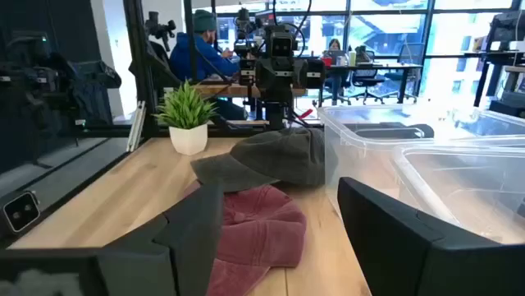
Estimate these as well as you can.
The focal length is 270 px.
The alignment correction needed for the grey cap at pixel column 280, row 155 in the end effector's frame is 1 in right and 5 in down.
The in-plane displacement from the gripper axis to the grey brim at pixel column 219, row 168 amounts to 3 in left and 5 in down.
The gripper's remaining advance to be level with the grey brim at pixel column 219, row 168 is 13 in.
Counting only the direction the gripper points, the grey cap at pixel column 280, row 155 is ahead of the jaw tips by 13 in.
